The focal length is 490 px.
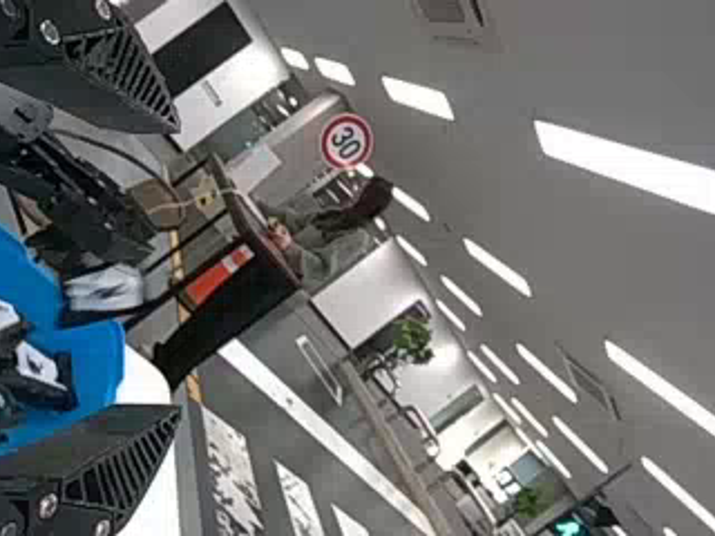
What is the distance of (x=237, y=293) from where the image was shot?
2.268 m

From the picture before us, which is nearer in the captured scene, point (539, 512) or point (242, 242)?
point (242, 242)

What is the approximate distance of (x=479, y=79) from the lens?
337.4cm

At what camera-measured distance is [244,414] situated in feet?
11.064

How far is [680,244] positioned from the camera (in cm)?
270.4

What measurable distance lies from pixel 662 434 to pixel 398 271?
472.9 cm

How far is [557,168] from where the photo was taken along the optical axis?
10.779 feet

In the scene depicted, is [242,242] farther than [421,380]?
No

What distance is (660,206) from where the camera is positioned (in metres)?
2.662

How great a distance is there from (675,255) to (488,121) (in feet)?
5.205

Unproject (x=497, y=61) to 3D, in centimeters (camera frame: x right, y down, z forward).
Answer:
(88.9, -132.1, 308.0)

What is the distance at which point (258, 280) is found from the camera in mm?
2220

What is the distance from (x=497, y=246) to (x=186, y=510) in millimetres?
3907

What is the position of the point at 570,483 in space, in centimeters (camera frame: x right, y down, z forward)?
(314.1, 318.2, 712.8)

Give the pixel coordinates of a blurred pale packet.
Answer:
(103, 289)

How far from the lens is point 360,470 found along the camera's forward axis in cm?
508.6

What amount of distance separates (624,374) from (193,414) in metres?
3.701

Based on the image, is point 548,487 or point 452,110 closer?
point 452,110
